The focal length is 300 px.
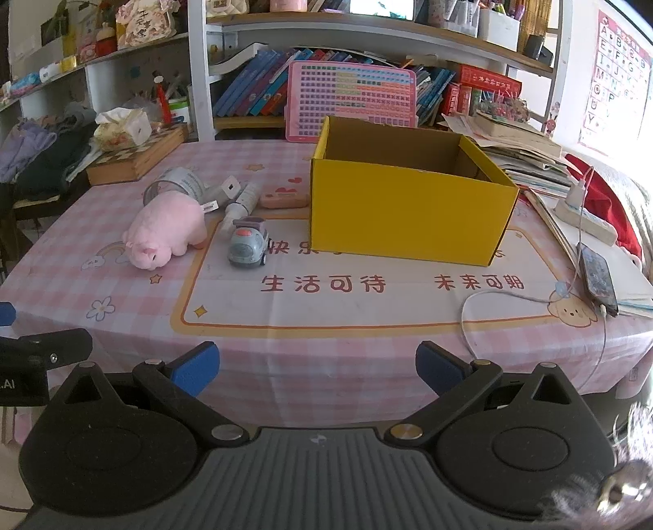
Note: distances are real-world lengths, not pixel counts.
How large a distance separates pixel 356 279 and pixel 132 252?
0.254 metres

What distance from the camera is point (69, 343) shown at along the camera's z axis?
0.119 meters

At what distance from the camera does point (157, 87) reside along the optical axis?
0.613 m

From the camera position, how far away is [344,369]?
268 mm

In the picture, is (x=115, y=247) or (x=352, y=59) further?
(x=352, y=59)

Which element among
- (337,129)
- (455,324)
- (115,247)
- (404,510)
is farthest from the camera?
(337,129)

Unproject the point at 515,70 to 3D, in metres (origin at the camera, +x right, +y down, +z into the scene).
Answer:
(0.690, -0.695, 0.706)

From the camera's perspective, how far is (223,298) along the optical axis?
0.307 meters

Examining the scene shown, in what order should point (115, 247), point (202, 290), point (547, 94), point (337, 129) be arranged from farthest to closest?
point (547, 94) > point (337, 129) > point (115, 247) > point (202, 290)

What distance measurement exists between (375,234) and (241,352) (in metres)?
0.196

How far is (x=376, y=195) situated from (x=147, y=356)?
29.6 cm

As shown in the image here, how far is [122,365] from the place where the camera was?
0.287 m

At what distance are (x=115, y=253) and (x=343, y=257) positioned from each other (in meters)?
0.312

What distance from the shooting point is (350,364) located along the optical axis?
265 millimetres

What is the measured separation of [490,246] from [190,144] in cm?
71.1

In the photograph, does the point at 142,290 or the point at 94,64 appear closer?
the point at 142,290

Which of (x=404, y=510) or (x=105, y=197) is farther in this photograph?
(x=105, y=197)

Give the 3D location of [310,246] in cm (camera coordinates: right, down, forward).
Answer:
(-0.7, -3.0, 36.9)

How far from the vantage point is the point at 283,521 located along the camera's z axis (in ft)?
0.106

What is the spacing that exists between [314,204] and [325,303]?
108 mm

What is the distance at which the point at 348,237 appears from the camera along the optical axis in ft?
1.157

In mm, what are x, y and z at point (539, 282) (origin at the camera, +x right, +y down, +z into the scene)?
(311, 15, 340)

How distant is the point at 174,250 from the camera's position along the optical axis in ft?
1.093
